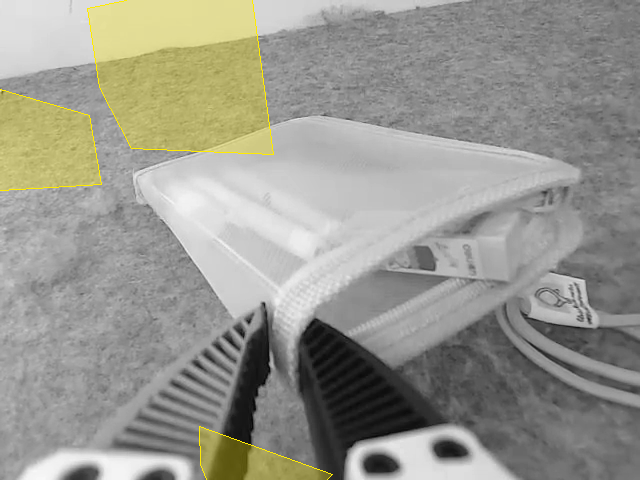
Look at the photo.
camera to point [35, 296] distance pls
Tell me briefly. It's 24.5 cm away.
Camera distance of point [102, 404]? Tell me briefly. About 20.2 cm from the camera.
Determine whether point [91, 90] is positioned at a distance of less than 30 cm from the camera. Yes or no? no
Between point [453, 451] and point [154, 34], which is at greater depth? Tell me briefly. It would be point [154, 34].
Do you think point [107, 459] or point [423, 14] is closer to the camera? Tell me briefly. Point [107, 459], by the look of it.
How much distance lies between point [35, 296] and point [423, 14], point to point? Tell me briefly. Somewhere around 37.2 cm.
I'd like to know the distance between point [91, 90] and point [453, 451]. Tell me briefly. Roughly 40.5 cm in a straight line.
